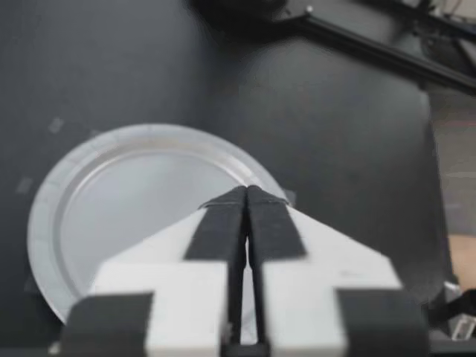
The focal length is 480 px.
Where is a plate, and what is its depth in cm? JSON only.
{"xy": [82, 187], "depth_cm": 45.6}
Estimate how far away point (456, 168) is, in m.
0.667
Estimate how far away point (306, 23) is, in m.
0.727
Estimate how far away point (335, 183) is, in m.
0.573
